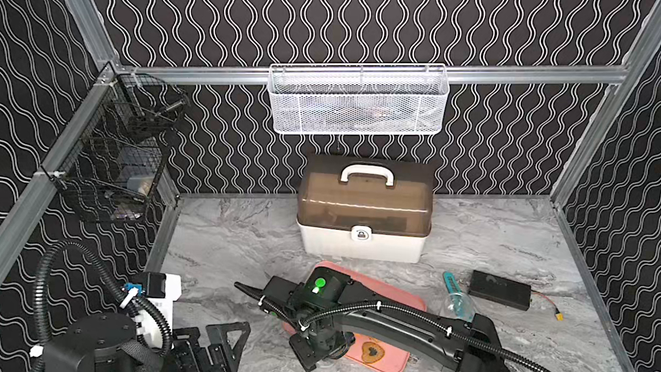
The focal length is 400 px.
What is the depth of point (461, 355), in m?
0.504
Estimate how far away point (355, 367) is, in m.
0.897
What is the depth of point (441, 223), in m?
1.177
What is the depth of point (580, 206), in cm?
115.3
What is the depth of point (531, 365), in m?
0.445
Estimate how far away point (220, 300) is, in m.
1.005
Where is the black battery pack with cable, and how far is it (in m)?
(510, 292), 1.002 m
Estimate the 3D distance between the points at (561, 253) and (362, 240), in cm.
56.9
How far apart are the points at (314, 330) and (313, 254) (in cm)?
52.7
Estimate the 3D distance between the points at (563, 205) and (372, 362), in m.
0.804
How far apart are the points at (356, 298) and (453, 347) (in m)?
0.142
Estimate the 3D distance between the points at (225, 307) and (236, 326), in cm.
50.5
